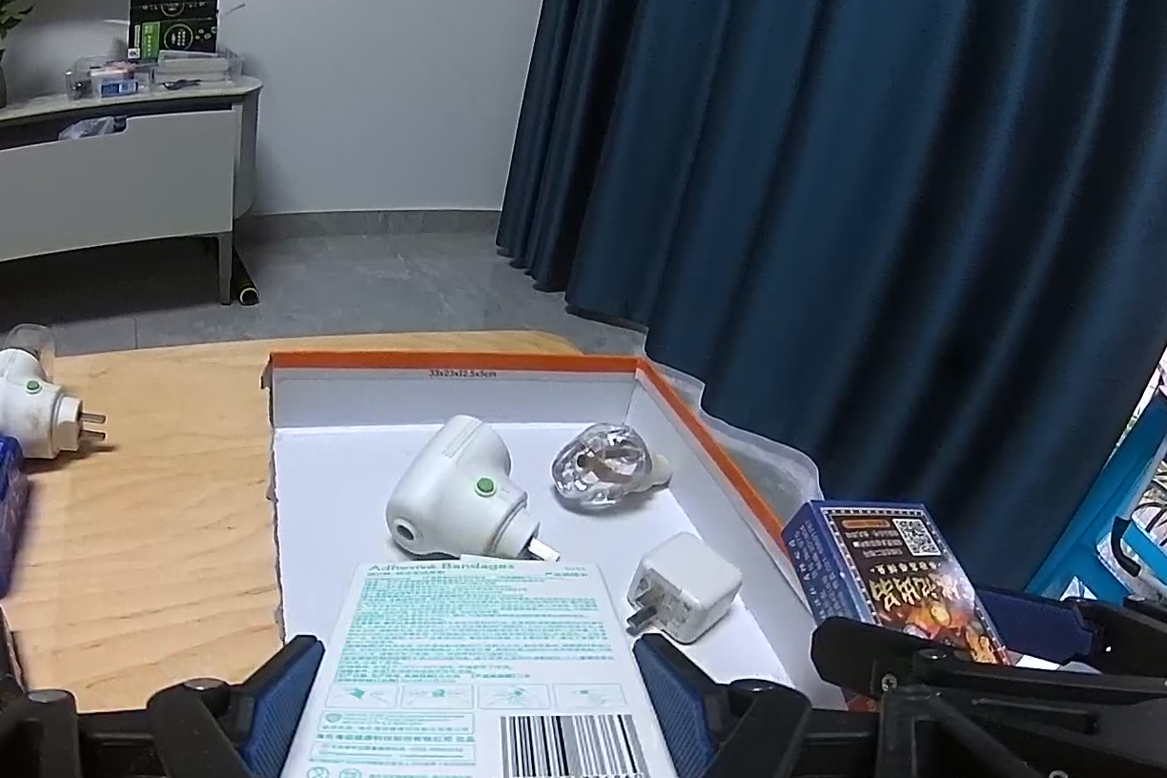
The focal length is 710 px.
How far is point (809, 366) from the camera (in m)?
1.095
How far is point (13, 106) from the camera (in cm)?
96.8
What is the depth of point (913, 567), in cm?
18.0
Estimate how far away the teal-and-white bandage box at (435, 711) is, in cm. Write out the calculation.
Real size ≈ 6.0 cm
Edges: (303, 712), (653, 711)
Size in pixels = √((653 - 303)² + (712 - 711)²) = 350 px
Depth = focal length × real size / size in pixels = 710 × 6.0 / 350 = 12.2 cm
